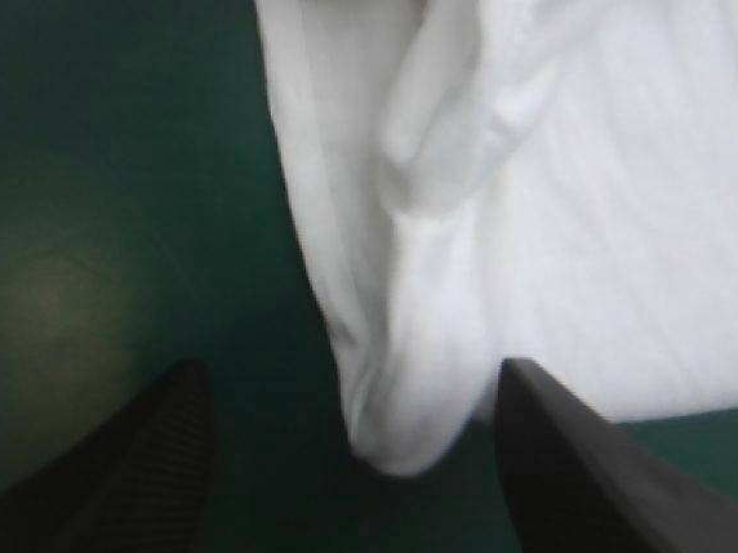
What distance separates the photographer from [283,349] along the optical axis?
0.13 m

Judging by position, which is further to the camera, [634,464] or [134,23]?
[134,23]

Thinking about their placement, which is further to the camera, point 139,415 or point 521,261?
point 521,261

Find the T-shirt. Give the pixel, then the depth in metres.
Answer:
[590,217], 0.134 metres

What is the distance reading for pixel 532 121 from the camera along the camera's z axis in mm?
128

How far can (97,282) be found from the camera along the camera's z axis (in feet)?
0.42

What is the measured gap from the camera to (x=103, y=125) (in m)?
0.13

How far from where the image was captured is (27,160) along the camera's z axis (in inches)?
4.97

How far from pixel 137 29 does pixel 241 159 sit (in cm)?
3.3

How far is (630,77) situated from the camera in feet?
0.43

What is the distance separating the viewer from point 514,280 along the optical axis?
0.13 metres

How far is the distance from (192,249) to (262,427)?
0.131ft

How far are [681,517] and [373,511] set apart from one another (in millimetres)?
77

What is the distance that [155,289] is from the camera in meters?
0.13

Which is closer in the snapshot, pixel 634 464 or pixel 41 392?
pixel 634 464

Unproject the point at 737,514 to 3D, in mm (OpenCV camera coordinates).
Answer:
(40, 26, 72)

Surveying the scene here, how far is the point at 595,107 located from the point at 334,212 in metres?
0.06

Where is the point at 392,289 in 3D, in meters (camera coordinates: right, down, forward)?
(0.005, 0.002, 0.124)
